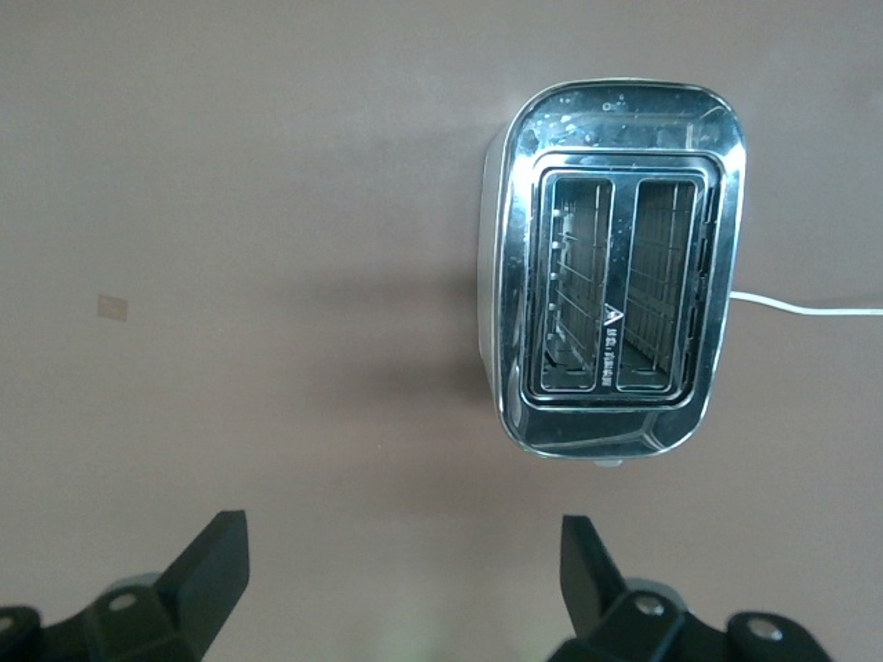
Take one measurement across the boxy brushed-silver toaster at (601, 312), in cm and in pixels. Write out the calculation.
Real span ≈ 24.7 cm
Edge pixels: (589, 458), (622, 79)
Span in the image = √((622 − 589)² + (458 − 79)²) = 380 px
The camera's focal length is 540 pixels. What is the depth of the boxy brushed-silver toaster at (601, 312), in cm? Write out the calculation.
Depth = focal length × real span ÷ span in the image = 540 × 24.7 ÷ 380 = 35.1 cm
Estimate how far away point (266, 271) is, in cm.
52.3
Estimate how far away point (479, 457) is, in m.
0.576
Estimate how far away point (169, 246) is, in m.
0.516
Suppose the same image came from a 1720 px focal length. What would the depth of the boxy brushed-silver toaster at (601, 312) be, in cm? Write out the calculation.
Depth = focal length × real span ÷ span in the image = 1720 × 24.7 ÷ 380 = 111.8 cm
